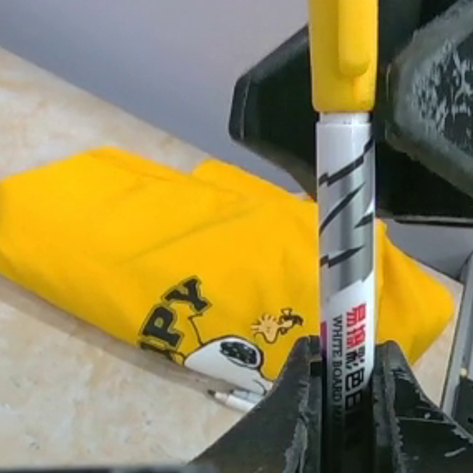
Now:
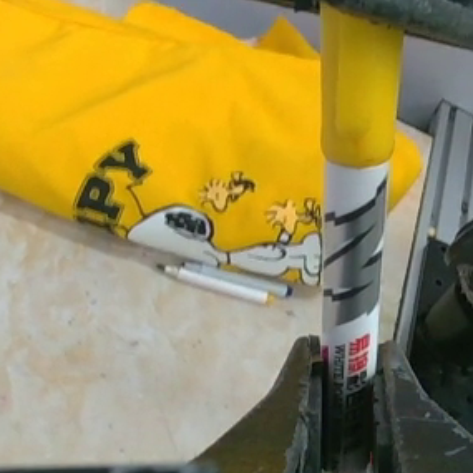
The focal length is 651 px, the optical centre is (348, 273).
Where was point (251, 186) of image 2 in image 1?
[299, 321]
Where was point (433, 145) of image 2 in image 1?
[465, 292]
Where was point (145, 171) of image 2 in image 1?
[205, 304]
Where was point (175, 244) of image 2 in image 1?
[226, 372]
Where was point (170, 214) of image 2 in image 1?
[224, 344]
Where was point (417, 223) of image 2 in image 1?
[449, 364]
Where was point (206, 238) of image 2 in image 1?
[256, 367]
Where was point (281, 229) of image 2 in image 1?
hidden
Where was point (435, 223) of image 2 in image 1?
[466, 364]
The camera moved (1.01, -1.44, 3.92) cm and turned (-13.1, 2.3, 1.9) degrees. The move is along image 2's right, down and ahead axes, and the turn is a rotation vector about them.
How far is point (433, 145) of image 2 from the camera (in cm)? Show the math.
Same point in image 1: (465, 292)
Lens distortion: small
With the camera's turn undone = (465, 292) rotated by (13.1, -2.3, -1.9) degrees = (438, 138)
Parallax in y = 138 - 145 = -7 px, too small to triangulate
Depth ≈ 68.6 cm
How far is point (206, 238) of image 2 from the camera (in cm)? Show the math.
Same point in image 1: (256, 367)
Lens distortion: small
With the camera's turn undone = (256, 367) rotated by (13.1, -2.3, -1.9) degrees = (231, 221)
Parallax in x = 231 - 206 = 25 px
Pixels from centre = 231 - 348 = -117 px
Depth = (focal length × move right - pixels from centre × move ahead) / parallax = (651 × 1.01 - (-117) × 3.92) / 25 = (657.51 - (-458.64)) / 25 = 1116.15 / 25 = 44.6 cm
